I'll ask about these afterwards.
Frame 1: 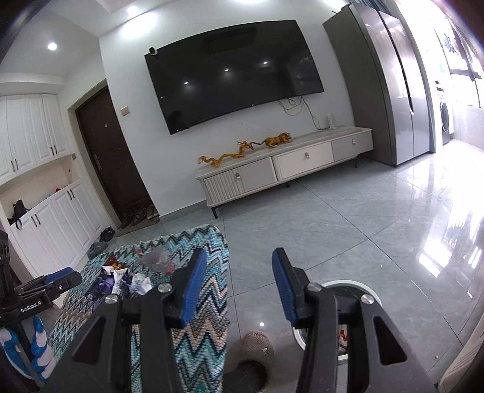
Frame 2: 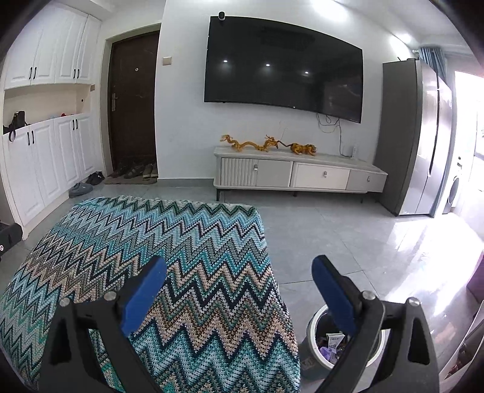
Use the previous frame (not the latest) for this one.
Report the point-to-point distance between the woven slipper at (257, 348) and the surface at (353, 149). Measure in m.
1.83

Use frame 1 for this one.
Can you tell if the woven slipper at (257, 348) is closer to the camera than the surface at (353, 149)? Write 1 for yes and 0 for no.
1

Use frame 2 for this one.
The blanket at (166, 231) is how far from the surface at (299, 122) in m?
1.61

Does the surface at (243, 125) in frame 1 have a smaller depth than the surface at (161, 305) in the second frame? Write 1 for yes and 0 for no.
0

